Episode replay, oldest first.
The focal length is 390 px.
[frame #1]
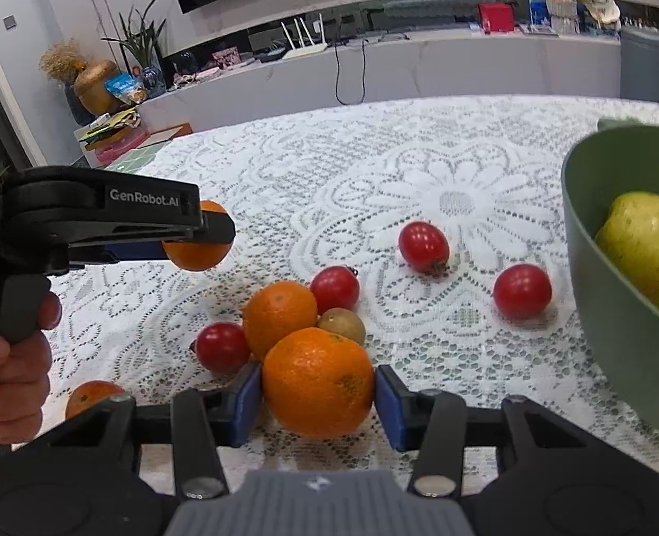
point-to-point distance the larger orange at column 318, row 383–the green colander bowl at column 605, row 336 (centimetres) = 11.2
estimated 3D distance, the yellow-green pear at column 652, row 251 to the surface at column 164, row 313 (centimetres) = 31.0
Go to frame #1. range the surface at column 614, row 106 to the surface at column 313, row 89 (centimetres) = 145.7
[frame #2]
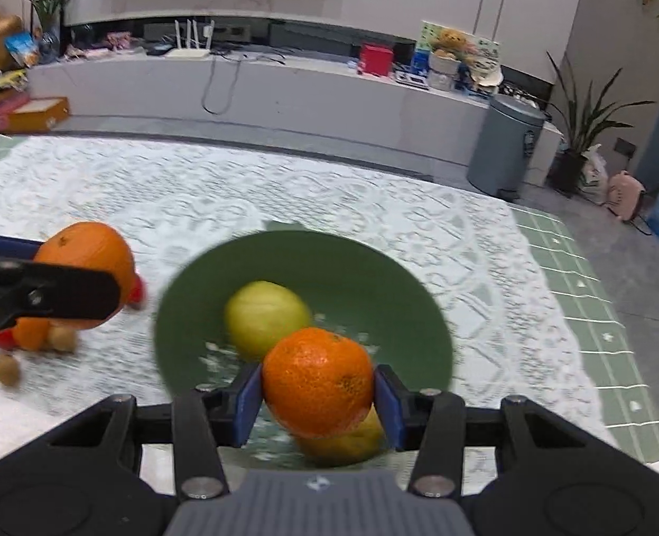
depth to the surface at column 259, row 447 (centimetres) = 25.9
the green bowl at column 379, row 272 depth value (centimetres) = 31.4
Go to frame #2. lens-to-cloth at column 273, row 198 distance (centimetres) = 50.9
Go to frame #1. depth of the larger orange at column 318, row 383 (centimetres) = 13.0
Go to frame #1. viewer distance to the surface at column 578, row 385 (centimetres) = 16.0
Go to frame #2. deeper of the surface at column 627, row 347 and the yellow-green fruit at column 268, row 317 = surface at column 627, row 347
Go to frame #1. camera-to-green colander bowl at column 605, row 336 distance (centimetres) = 12.5
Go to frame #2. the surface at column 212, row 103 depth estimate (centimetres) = 165.7
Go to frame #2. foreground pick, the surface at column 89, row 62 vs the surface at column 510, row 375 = surface at column 510, row 375
